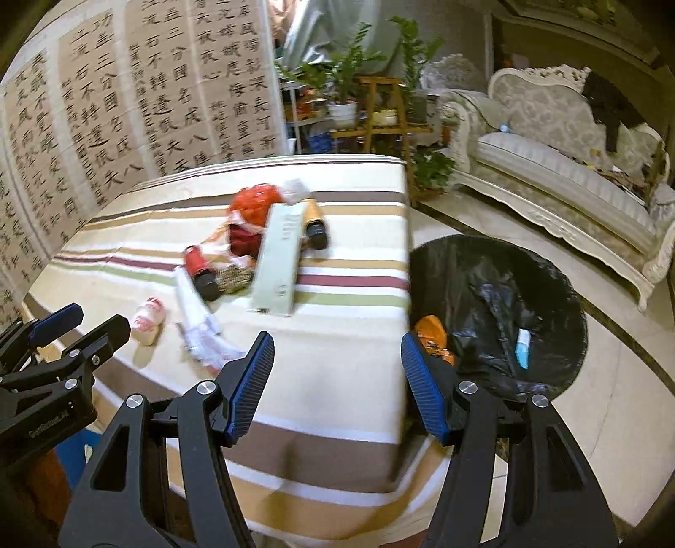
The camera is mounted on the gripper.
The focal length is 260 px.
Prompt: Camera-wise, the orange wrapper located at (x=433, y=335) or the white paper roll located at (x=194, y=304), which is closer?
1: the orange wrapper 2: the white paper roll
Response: 2

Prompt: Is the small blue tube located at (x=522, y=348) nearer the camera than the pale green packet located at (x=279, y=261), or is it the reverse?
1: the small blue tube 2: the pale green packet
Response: 2

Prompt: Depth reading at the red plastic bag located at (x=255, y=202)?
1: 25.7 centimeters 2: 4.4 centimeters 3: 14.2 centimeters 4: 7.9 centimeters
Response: 1

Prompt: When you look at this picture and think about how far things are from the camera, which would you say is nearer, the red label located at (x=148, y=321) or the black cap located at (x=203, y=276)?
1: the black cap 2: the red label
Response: 2

